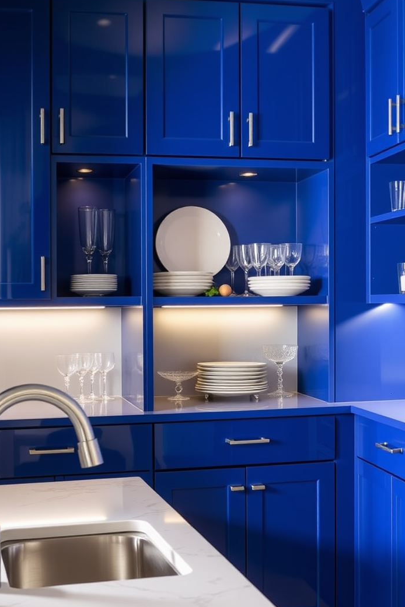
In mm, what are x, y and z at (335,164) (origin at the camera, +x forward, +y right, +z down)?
(3515, 555, -581)

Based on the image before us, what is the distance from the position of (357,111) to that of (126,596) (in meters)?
2.71

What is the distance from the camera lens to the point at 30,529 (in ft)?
5.47

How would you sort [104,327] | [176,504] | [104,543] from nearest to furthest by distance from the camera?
[104,543]
[176,504]
[104,327]

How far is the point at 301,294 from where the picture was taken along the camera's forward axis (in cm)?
362

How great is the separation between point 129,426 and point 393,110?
1.55 meters

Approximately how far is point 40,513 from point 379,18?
8.12 ft

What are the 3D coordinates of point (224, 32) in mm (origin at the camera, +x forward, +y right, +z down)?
(3446, 92, -1092)

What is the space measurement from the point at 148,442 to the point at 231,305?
0.75 meters

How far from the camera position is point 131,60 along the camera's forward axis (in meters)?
3.38

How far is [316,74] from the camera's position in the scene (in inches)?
138

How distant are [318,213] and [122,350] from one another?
1061 millimetres

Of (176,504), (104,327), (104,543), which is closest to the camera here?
(104,543)

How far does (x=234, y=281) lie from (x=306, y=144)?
2.35 feet

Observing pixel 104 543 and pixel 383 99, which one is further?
pixel 383 99

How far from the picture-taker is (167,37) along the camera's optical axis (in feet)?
11.2

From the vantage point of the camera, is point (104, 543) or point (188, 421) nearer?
point (104, 543)

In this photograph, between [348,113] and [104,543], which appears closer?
[104,543]

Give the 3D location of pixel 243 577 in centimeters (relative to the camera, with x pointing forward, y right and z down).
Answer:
(130, 7, 43)

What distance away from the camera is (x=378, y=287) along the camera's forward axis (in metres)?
3.44

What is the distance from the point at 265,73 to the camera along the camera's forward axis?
3.47 metres

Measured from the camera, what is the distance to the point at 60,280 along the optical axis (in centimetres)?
368

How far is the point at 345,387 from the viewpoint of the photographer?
3.49 m
